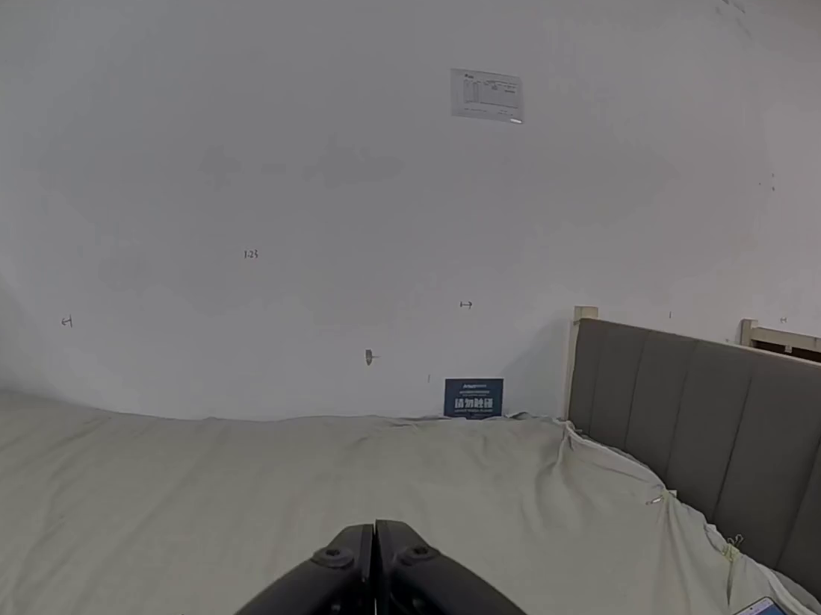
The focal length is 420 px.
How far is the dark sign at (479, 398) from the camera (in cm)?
127.5
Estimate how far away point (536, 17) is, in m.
1.07
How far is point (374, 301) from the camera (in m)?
1.17
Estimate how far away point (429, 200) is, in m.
1.15
